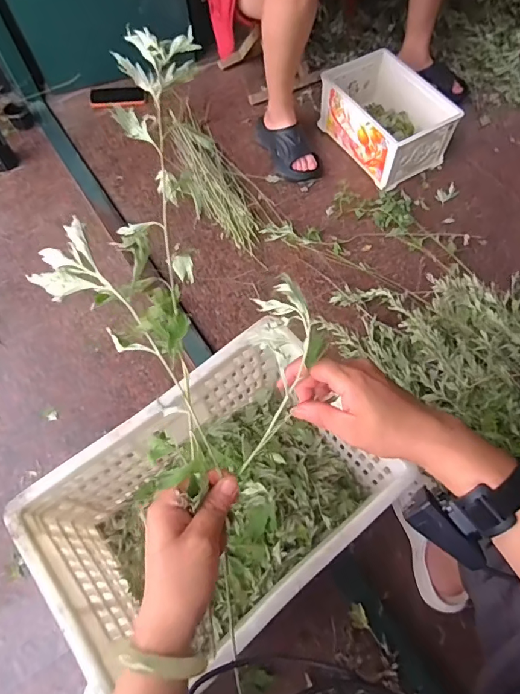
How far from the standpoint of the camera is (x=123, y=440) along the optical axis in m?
0.640

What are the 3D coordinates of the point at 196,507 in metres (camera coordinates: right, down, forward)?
(-0.046, 0.120, 0.342)

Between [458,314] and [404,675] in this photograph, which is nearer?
[404,675]

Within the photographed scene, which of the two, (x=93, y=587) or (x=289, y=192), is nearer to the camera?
(x=93, y=587)

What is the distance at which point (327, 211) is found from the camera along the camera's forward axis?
3.863 feet

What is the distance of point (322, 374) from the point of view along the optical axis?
356 mm

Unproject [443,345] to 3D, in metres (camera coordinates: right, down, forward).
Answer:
(0.376, -0.003, 0.885)

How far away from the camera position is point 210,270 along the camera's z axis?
43.06 inches

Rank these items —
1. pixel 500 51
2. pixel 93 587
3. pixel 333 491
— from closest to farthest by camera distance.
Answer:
pixel 93 587, pixel 333 491, pixel 500 51

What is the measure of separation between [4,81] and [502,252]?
5.012 ft

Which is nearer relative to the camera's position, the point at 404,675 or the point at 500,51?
the point at 404,675

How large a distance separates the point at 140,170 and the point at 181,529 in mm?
1169

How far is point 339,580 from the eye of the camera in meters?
0.797

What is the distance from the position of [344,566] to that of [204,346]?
52.1 centimetres

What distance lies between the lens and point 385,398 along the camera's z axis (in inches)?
13.71

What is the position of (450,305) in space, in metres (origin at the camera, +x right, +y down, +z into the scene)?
(0.436, -0.094, 0.982)

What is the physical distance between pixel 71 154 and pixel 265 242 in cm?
65.5

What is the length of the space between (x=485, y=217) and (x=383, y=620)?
98.7 cm

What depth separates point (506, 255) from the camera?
1.085 metres

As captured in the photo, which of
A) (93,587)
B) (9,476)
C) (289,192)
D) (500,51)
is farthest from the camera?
(500,51)

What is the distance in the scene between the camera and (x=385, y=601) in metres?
0.765

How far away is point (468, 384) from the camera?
0.845 meters

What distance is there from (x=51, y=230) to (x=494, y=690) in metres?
1.221
